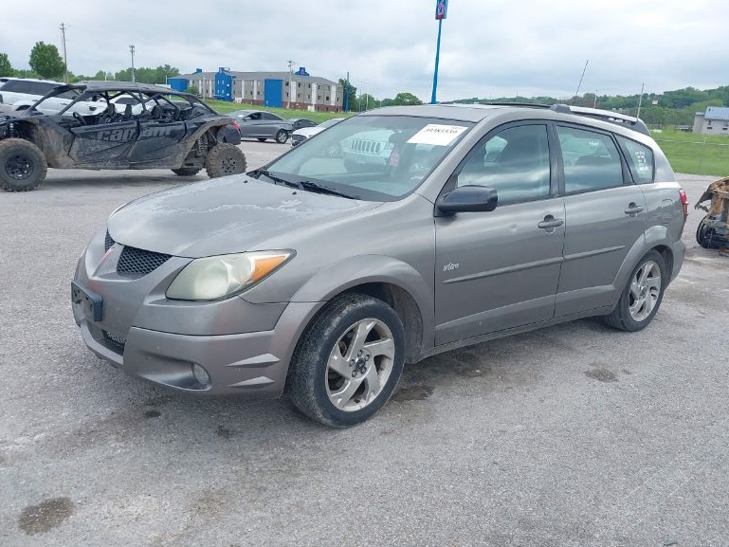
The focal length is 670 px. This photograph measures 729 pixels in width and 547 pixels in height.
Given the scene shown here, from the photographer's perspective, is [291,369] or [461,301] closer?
[291,369]

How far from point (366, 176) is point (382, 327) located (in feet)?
3.43

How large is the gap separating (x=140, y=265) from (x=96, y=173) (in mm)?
12179

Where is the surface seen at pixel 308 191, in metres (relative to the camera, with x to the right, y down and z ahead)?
(-0.33, -0.48, 3.99)

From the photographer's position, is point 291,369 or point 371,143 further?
point 371,143

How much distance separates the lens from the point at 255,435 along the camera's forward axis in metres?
3.45

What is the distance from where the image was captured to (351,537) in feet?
8.79

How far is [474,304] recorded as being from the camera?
4005mm

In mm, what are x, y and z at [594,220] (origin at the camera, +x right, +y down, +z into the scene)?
(1602, -369, 4662)

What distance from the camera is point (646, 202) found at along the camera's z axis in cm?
513

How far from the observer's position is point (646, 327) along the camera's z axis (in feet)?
18.4

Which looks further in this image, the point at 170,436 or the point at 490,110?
the point at 490,110

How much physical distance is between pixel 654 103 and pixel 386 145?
45.0m

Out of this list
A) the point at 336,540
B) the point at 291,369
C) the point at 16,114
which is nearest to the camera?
the point at 336,540

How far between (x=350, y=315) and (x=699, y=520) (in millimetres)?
1806

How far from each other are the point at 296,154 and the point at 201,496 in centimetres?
264

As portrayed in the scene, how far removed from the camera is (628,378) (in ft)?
14.7

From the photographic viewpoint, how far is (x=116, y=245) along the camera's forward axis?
11.6 feet

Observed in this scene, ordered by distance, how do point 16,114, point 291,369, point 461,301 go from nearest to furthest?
point 291,369, point 461,301, point 16,114

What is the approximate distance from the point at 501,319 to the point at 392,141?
133 cm

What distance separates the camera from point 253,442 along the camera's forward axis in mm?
3381

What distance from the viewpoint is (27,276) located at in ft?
19.7

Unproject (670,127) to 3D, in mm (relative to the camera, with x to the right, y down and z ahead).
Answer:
(21726, -10357, 47455)
